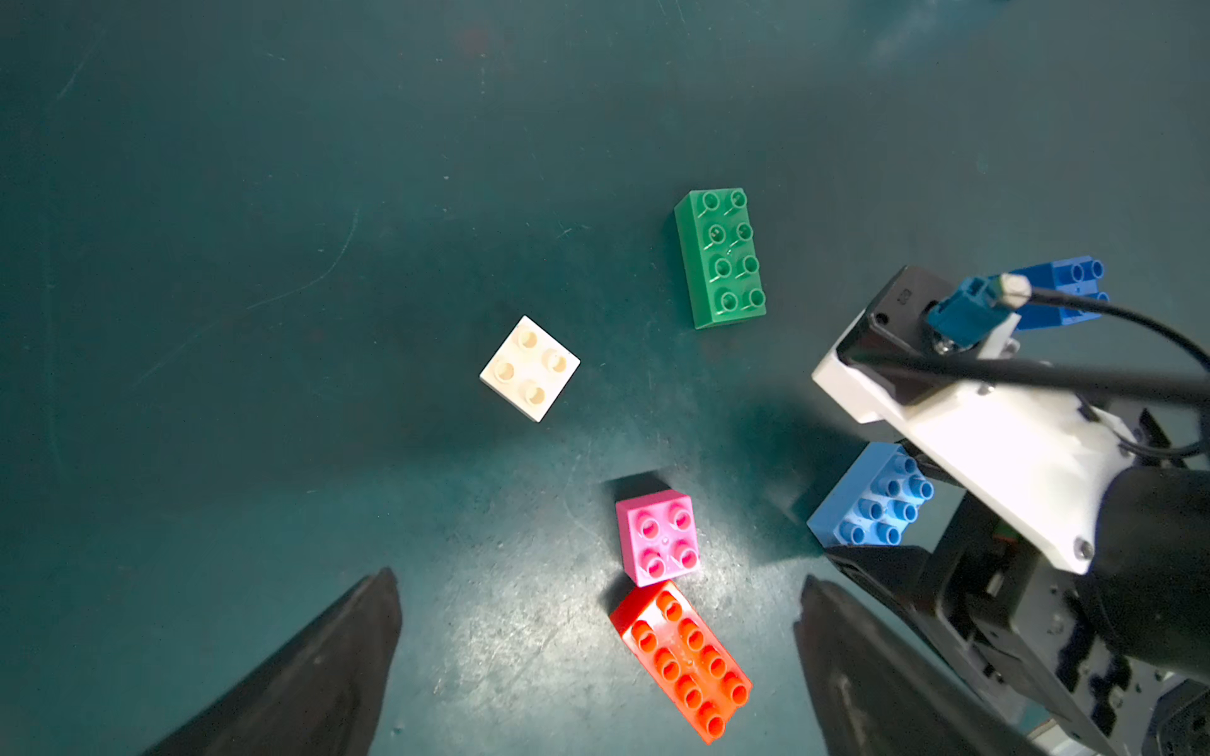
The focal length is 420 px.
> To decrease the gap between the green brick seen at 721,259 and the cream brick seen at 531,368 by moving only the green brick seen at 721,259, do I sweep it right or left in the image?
Left
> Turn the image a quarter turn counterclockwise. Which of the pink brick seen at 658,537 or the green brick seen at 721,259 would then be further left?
The green brick
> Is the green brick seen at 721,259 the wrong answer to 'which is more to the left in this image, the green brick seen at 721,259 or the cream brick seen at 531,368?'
Yes
